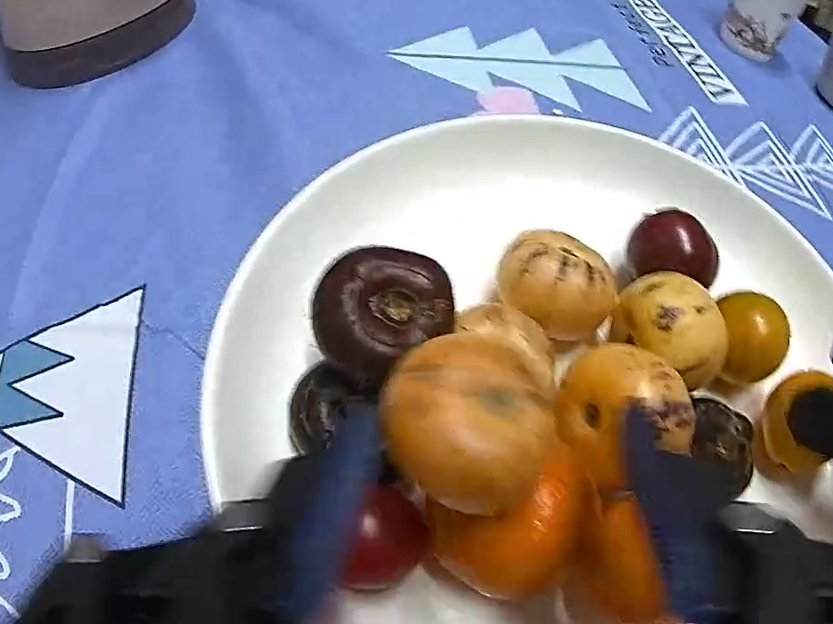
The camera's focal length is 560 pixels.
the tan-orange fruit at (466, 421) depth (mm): 113
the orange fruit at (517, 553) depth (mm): 127
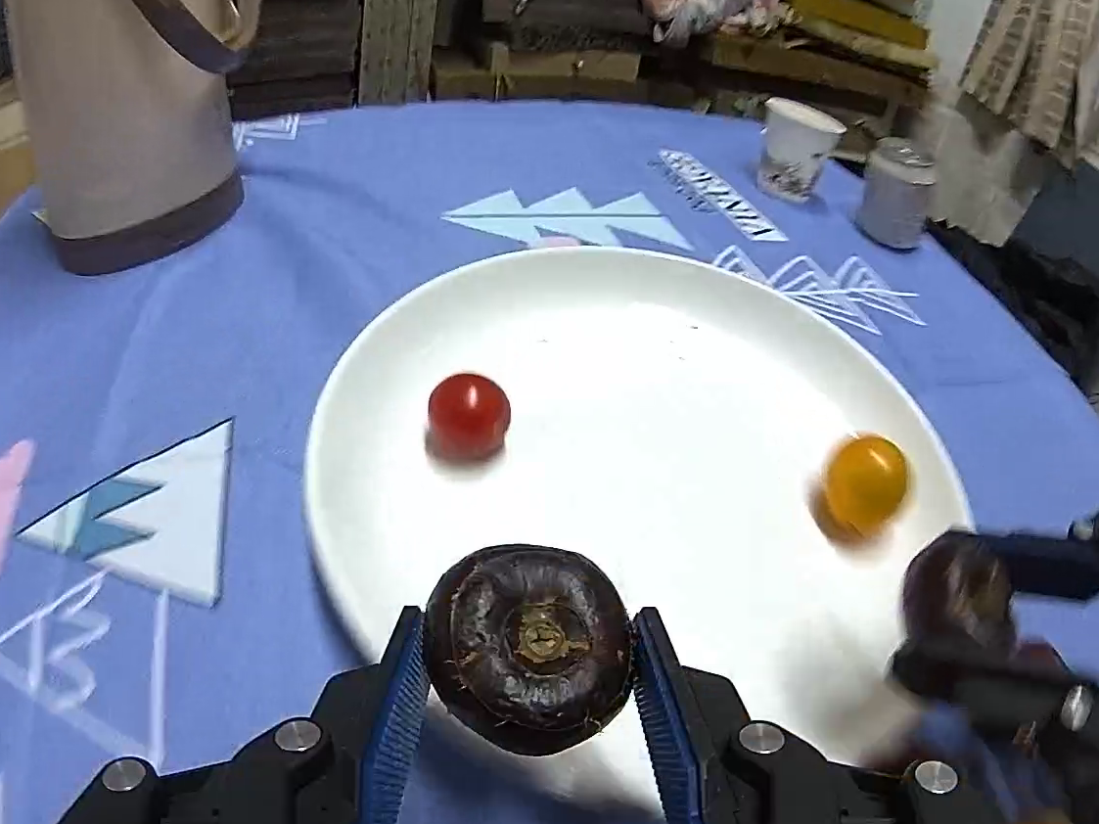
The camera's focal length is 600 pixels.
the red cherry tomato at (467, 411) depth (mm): 213
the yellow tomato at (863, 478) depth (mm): 206
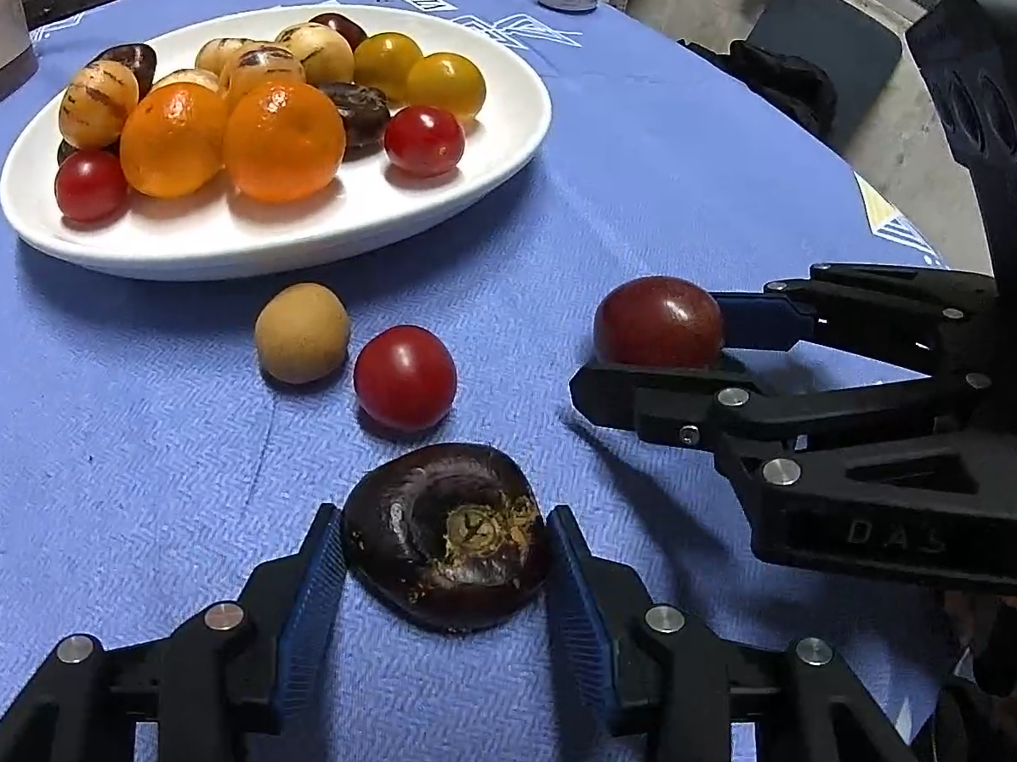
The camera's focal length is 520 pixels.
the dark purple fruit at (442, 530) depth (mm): 109
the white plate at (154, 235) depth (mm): 172
